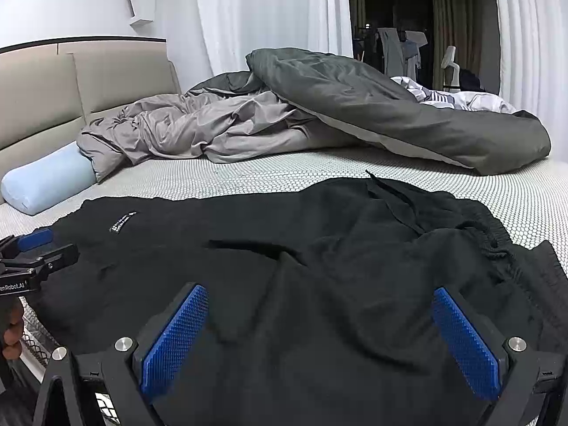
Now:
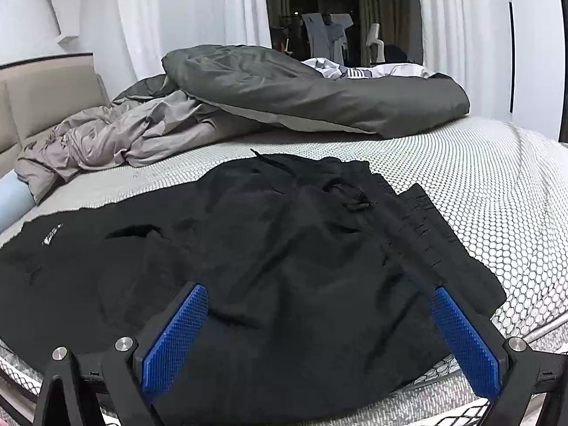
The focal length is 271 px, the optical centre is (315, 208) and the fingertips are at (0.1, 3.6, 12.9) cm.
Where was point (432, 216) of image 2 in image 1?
[559, 273]
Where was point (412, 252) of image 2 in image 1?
[547, 307]
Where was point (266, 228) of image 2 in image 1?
[422, 270]
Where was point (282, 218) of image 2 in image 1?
[443, 262]
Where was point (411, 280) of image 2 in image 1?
[550, 334]
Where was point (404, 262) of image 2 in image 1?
[543, 316]
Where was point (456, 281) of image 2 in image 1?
out of view
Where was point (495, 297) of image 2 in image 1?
out of view
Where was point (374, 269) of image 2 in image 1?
[522, 323]
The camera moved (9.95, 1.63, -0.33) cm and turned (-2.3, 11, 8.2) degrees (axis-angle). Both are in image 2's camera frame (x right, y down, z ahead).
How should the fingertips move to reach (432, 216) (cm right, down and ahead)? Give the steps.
In image 1: (559, 273)
Lens distortion: too large to triangulate
Estimated depth ≈ 21.5 cm
Right of the camera ≈ 9.9 cm
Down from the camera ≈ 0.7 cm
Offset = (right, down, depth) − fingertips = (9.9, 0.7, 21.5) − (0.1, 3.6, 12.9) = (9.8, -2.9, 8.6) cm
Would the fingertips close on that exact spot? no
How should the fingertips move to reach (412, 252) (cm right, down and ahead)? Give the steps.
In image 1: (547, 307)
Lens distortion: too large to triangulate
Estimated depth ≈ 19.1 cm
Right of the camera ≈ 7.2 cm
Down from the camera ≈ 3.3 cm
Offset = (right, down, depth) − fingertips = (7.2, 3.3, 19.1) − (0.1, 3.6, 12.9) = (7.1, -0.3, 6.2) cm
Would the fingertips close on that exact spot? no
